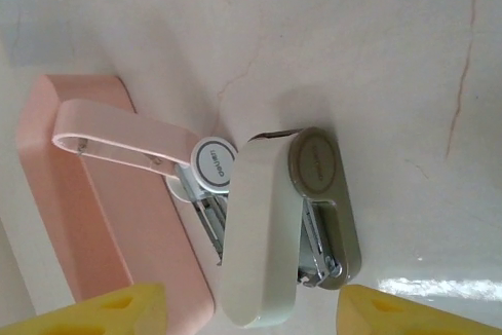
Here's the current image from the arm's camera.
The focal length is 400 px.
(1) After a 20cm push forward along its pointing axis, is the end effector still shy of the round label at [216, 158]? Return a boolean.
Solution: False
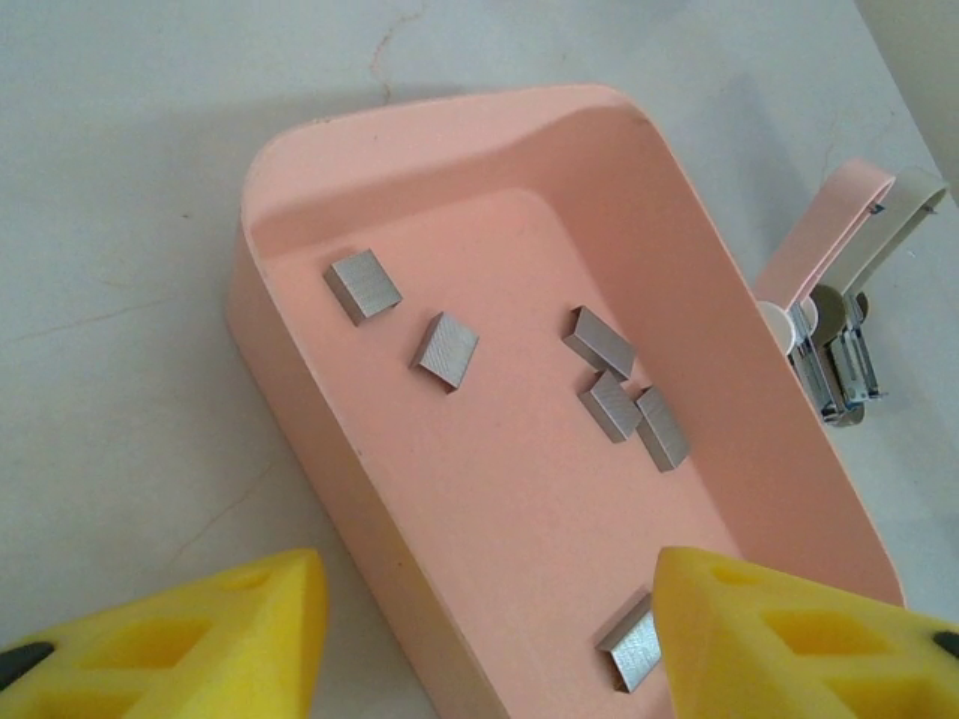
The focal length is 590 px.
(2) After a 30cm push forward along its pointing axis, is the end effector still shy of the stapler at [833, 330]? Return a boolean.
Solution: False
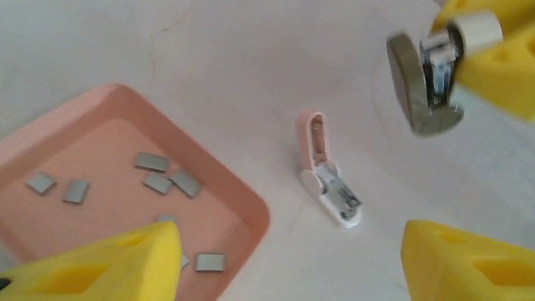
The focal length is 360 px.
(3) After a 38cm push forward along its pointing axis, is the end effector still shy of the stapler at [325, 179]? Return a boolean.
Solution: False
